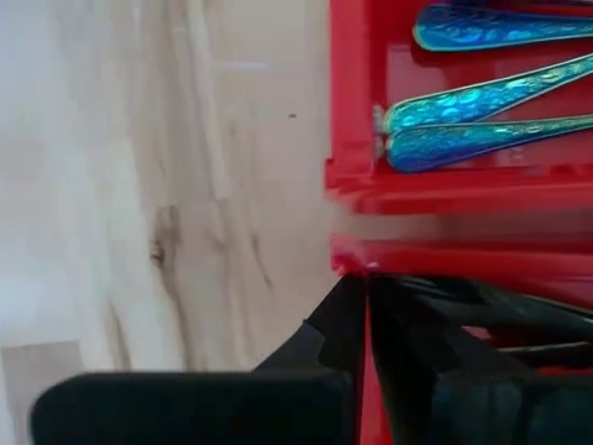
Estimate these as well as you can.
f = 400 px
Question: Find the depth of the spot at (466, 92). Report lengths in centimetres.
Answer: 14.7cm

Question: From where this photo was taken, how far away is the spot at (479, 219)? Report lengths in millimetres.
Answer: 158mm

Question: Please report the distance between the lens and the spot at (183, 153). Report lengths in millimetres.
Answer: 184mm

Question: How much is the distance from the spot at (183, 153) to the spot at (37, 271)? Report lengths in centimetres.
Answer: 9.4cm

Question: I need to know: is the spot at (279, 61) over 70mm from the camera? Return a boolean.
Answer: True

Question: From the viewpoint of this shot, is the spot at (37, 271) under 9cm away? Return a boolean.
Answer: False

